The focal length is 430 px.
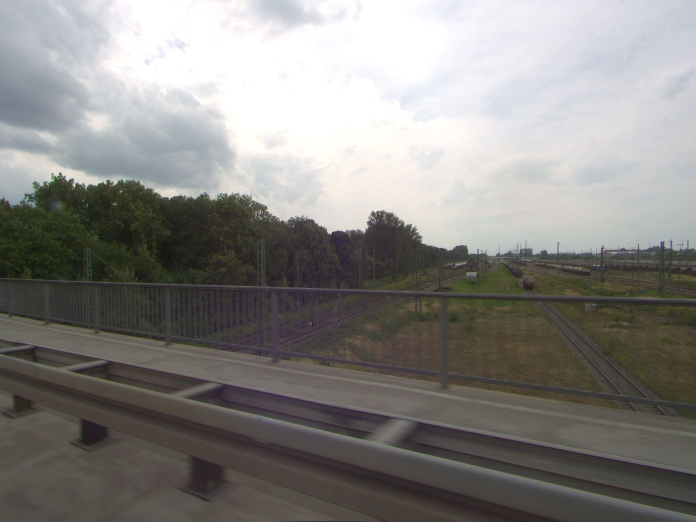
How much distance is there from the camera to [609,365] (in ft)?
138

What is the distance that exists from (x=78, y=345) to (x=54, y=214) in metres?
62.9

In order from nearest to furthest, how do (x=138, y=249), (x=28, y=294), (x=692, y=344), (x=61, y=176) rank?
1. (x=28, y=294)
2. (x=692, y=344)
3. (x=61, y=176)
4. (x=138, y=249)

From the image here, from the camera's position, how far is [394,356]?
43.7 m

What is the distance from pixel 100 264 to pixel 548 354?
57008 mm

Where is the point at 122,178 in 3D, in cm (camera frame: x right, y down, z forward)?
(-3961, -1388, 7305)

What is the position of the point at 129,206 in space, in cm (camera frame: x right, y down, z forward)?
(-3970, -950, 7543)

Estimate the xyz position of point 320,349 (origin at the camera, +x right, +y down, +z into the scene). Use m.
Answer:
(-2.81, 8.62, 43.11)

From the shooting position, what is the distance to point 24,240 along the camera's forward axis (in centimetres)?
4925

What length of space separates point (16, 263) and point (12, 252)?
1.20 metres

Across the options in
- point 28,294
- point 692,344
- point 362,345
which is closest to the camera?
point 28,294

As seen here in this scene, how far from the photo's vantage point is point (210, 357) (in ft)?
142

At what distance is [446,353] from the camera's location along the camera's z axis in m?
44.4

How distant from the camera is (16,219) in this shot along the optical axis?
168 ft

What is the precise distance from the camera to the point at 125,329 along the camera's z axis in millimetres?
7625

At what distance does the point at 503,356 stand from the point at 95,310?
1627 inches

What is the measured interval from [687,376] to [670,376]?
1133 mm

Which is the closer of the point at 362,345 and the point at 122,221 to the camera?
the point at 362,345

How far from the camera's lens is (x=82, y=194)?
2724 inches

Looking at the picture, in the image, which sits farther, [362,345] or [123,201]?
[123,201]

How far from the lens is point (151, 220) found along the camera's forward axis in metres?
73.2

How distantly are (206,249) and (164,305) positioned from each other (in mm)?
73188

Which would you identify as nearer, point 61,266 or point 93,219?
point 61,266
